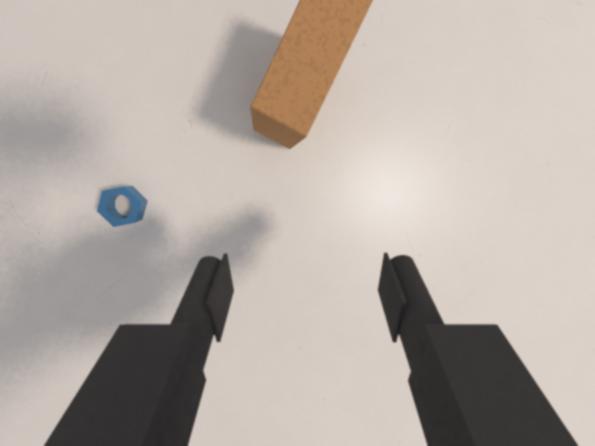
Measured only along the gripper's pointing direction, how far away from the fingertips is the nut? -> 8.0 cm
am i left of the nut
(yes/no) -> no
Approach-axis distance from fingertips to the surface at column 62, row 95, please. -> 11.3 cm
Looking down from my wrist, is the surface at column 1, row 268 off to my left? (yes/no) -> yes
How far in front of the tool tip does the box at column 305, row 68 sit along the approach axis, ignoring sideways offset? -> 5.6 cm
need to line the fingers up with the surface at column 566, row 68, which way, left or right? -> right
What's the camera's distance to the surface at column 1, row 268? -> 21.5 cm
